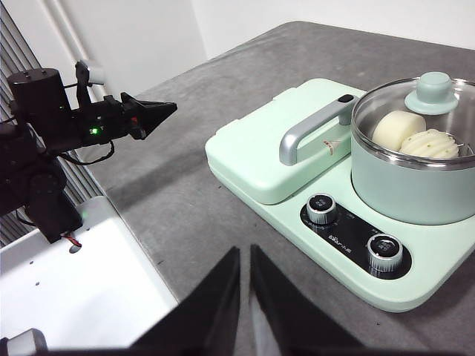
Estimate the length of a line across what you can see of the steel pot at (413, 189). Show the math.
Physical span ~ 16.8 cm
Edges: (413, 78), (413, 223)
Span in pixels = 223 - 78 = 145 px
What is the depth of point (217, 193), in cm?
54.5
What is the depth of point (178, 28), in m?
1.506
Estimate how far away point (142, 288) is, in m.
0.440
